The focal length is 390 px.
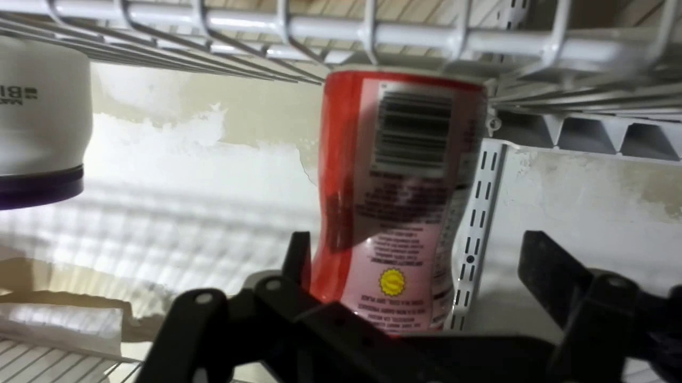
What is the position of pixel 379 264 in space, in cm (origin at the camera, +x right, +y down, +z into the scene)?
(1.4, 2.9, 15.9)

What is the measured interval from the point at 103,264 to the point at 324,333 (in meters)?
0.566

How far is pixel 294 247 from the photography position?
141 mm

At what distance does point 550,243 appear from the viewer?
0.464 ft

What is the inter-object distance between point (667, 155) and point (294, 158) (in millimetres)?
356

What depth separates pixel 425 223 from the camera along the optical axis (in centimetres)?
15.5

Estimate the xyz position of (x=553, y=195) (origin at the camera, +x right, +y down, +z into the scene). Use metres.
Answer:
(0.229, 0.001, 0.427)

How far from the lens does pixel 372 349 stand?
8.3 cm

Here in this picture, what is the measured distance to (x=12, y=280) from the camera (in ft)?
1.882

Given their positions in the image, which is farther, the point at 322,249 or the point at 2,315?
the point at 2,315

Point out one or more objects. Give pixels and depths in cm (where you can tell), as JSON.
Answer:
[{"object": "shelf wires", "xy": [320, 31]}, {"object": "container", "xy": [399, 202], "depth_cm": 15.1}]

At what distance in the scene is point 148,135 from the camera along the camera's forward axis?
0.495 metres

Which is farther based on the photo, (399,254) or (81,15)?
(399,254)

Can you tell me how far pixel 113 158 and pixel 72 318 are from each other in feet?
0.757

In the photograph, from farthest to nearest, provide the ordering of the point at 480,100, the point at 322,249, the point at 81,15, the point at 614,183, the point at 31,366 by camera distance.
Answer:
the point at 31,366, the point at 614,183, the point at 322,249, the point at 480,100, the point at 81,15

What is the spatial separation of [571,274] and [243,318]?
0.104m

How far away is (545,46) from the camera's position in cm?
10.1

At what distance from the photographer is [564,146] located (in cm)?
32.1
